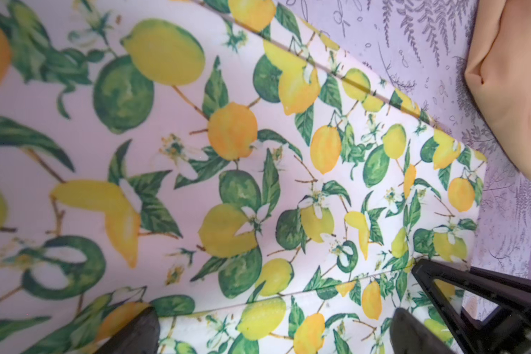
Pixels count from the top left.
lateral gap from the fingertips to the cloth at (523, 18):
Right 225 mm.
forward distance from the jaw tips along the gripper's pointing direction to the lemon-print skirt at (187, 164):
32 mm.
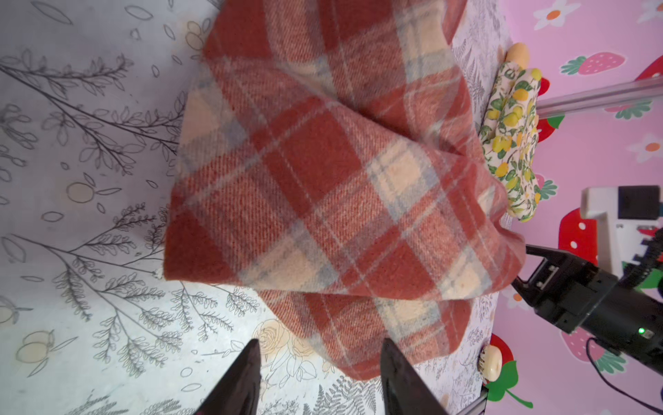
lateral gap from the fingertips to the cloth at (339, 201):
Right 11 mm.
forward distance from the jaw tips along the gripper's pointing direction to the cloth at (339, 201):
59 mm.
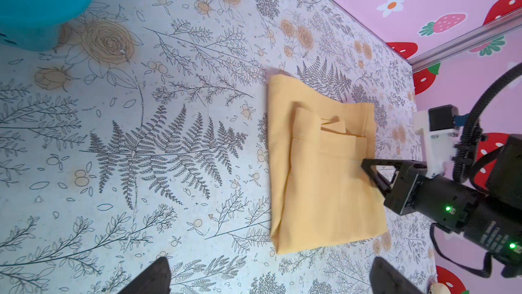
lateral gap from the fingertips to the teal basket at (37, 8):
Left 112 mm.
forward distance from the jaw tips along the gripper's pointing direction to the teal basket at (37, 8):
58 mm.
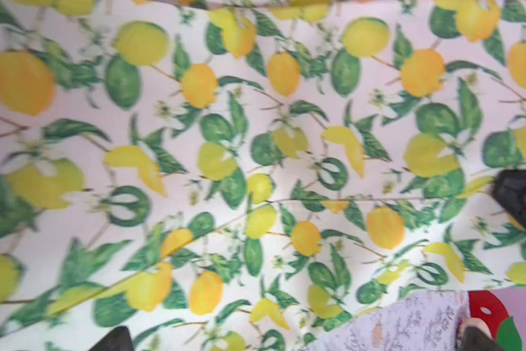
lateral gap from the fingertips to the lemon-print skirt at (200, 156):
Left 52 mm.
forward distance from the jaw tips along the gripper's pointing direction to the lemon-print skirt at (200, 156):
103 mm.
